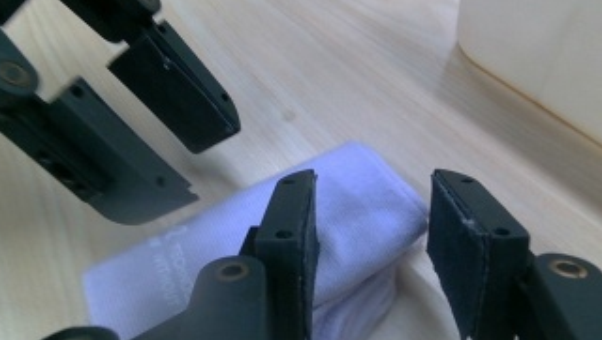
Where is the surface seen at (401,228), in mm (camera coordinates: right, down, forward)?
(24, 14, 97)

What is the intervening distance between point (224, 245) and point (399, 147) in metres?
0.088

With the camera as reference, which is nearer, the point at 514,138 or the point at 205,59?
the point at 514,138

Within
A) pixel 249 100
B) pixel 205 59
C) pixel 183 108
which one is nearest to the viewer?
pixel 183 108

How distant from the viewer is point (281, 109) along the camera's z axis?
175 millimetres

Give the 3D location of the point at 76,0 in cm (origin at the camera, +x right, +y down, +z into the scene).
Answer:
(-6.5, -4.9, 12.6)

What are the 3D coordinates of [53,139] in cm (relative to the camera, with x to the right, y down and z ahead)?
(-5.5, -0.7, 9.7)

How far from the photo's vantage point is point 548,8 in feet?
0.421

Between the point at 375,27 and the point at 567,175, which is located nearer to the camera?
the point at 567,175

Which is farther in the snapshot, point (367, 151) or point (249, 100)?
point (249, 100)

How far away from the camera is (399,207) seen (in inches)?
3.98

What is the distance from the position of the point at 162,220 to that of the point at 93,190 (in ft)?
0.153

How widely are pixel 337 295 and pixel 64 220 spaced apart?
0.109 meters

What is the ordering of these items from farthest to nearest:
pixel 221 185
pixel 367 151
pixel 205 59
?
1. pixel 205 59
2. pixel 221 185
3. pixel 367 151

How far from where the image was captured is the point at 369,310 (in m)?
0.117

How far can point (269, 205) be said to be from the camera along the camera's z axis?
0.251ft

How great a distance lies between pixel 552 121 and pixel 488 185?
0.139 feet

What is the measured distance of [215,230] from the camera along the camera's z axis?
0.099 m

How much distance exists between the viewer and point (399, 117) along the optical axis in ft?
0.540

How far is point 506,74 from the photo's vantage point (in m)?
0.161

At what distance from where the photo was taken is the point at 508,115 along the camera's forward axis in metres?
0.158

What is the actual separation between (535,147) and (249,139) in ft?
0.364

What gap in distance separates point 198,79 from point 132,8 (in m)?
0.027
